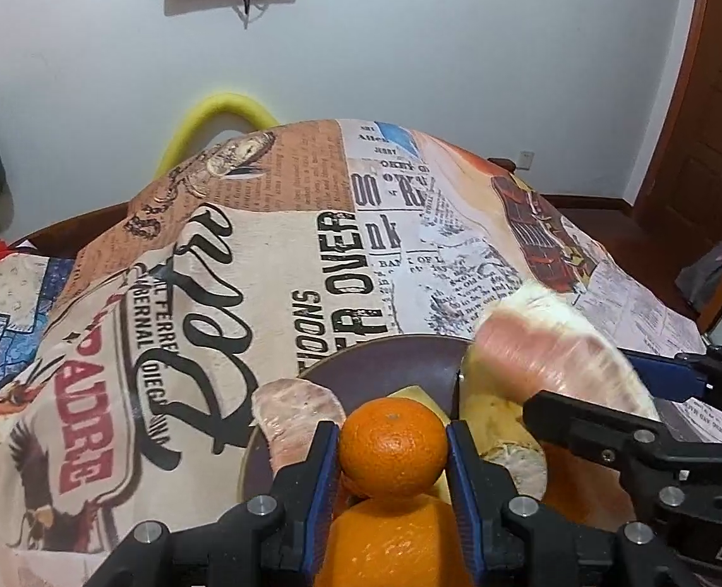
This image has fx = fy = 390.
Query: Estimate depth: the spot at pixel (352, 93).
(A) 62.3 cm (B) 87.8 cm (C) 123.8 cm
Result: (C) 123.8 cm
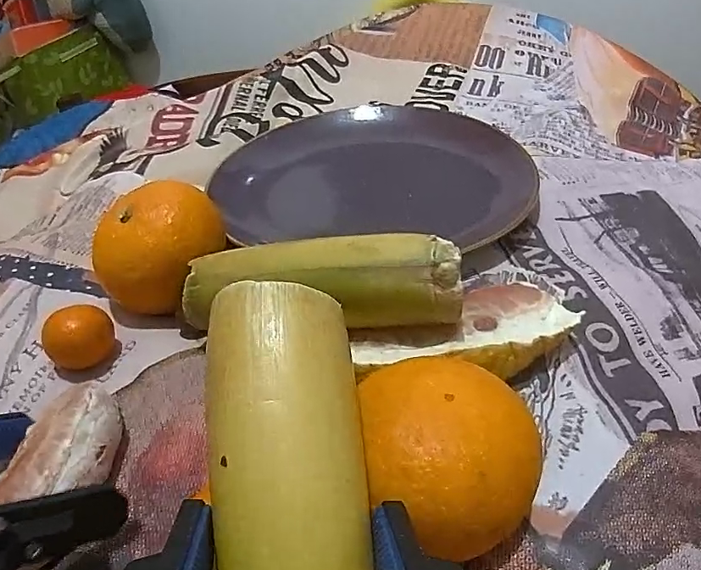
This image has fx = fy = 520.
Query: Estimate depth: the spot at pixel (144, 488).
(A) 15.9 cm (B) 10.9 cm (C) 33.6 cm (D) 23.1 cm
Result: (A) 15.9 cm
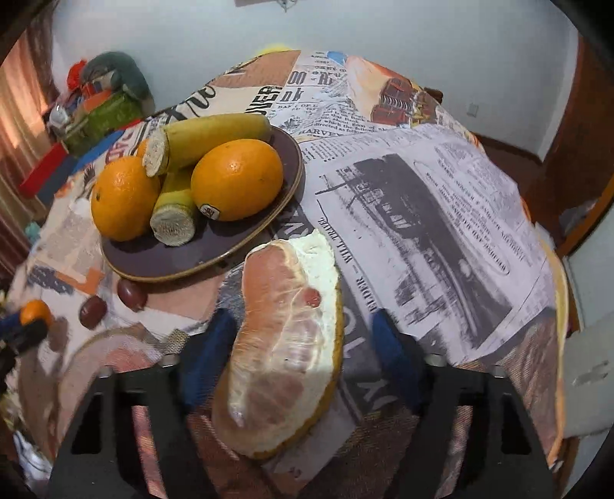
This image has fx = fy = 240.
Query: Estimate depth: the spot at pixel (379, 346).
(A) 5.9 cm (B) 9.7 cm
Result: (B) 9.7 cm
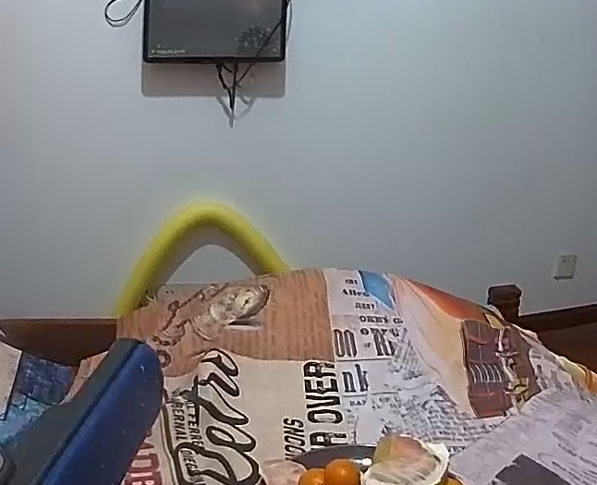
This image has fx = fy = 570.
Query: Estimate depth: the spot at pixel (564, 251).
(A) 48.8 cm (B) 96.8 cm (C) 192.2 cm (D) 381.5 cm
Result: (C) 192.2 cm
